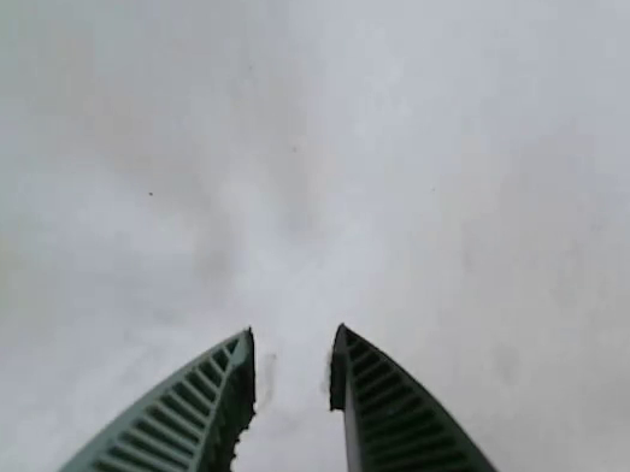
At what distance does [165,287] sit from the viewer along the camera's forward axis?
0.16 m

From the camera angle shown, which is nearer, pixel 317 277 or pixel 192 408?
pixel 192 408

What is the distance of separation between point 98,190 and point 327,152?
66mm

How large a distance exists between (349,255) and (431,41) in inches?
2.50

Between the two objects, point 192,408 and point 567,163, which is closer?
point 192,408

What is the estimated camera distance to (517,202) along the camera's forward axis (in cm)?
16.7

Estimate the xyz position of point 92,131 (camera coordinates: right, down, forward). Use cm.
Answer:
(-6.1, -2.8, 14.6)

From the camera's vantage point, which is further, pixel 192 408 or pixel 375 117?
pixel 375 117

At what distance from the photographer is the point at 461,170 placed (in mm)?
162

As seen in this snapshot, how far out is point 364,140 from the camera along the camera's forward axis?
0.15 metres

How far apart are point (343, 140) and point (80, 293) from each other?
9.1cm

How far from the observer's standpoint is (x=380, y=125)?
154 millimetres

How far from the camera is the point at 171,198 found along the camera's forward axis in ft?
0.51

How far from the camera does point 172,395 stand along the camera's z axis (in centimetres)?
10.0

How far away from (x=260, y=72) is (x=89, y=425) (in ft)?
0.42

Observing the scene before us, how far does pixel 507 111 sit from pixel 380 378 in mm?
89

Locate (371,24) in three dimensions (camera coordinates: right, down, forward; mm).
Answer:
(15, -55, 145)

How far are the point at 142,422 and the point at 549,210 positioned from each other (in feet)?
0.43

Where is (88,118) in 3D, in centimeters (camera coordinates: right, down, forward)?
(-6.1, -3.2, 14.5)

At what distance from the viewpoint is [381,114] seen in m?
0.15

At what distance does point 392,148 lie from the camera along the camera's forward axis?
0.16 m
